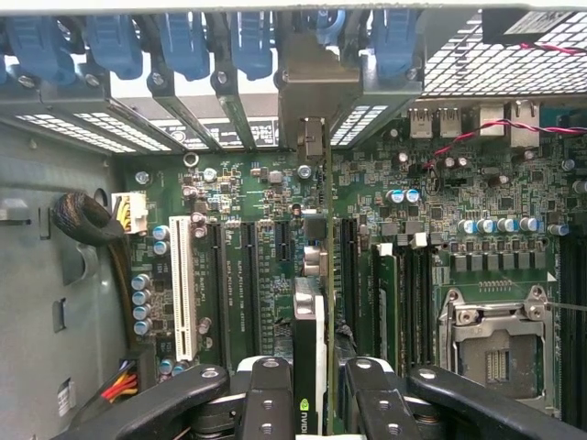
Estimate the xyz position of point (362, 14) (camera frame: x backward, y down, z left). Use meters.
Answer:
(-0.105, -0.062, -0.021)

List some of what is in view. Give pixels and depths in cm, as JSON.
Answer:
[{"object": "processor socket", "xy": [500, 348], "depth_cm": 23.1}, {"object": "gpu", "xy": [311, 344], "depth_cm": 12.6}, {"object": "green motherboard", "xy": [249, 196], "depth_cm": 22.5}]

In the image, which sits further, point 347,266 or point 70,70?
point 347,266

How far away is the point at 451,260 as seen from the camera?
23.0 centimetres

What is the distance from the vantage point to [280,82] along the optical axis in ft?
0.379

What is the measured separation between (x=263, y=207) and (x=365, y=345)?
0.355ft

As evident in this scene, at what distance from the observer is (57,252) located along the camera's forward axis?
165 mm

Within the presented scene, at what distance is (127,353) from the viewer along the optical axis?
0.734 ft

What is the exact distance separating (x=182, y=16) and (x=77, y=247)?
0.128 metres

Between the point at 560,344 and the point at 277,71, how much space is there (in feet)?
0.828

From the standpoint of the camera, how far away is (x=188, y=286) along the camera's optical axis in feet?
0.708

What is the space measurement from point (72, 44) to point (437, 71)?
13.7cm

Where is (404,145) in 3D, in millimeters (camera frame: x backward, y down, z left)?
(-222, -49, -69)

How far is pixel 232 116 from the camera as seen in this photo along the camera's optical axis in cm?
14.5

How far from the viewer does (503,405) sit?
0.082 metres

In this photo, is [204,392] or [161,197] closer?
[204,392]

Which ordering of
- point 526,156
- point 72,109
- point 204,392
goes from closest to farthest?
point 204,392, point 72,109, point 526,156

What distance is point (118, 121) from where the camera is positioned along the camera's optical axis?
0.142m
